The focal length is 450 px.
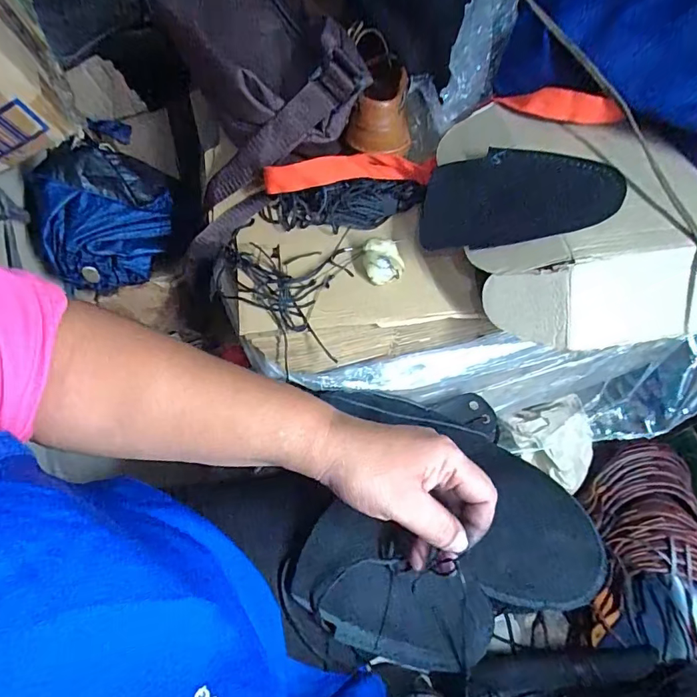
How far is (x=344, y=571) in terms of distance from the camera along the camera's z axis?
31.7 centimetres

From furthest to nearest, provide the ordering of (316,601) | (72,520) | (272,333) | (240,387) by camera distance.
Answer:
(272,333) > (316,601) > (240,387) > (72,520)

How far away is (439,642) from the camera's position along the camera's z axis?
329 mm

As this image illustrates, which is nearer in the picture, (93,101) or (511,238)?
(511,238)

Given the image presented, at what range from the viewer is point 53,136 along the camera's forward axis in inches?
16.10

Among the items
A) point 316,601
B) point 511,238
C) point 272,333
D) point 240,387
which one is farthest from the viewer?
point 272,333

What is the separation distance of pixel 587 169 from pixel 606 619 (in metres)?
0.613

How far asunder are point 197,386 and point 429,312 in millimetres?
212

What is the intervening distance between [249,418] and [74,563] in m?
0.117

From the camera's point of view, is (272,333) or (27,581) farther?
(272,333)

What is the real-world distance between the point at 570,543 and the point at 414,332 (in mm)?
213

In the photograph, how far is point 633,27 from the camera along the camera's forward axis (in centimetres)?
38.9

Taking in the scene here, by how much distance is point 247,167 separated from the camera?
43.5 cm

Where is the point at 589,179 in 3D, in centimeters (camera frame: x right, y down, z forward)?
(18.5, -13.0, 34.6)

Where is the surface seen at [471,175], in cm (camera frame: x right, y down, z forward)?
(10.8, -15.2, 39.6)

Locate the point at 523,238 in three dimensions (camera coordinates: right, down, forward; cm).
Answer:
(13.6, -8.6, 35.0)

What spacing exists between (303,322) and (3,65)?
0.986 ft

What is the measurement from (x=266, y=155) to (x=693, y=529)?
74.1 cm

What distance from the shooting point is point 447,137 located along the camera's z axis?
16.91 inches

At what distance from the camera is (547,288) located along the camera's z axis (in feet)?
1.109

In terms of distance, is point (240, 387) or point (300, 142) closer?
point (240, 387)

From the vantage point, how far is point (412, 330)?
1.335ft

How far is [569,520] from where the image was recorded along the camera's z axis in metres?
0.374
